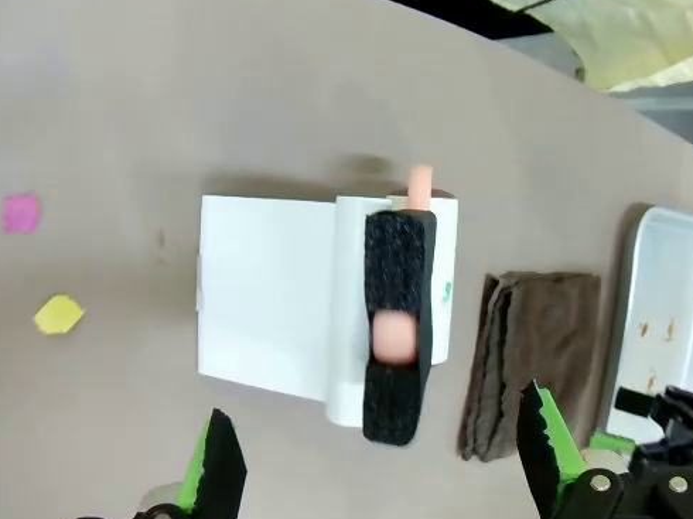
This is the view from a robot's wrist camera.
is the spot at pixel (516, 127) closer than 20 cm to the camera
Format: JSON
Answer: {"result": false}
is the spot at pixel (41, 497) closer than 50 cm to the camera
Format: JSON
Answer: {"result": true}
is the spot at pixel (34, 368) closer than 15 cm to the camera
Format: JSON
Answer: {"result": false}
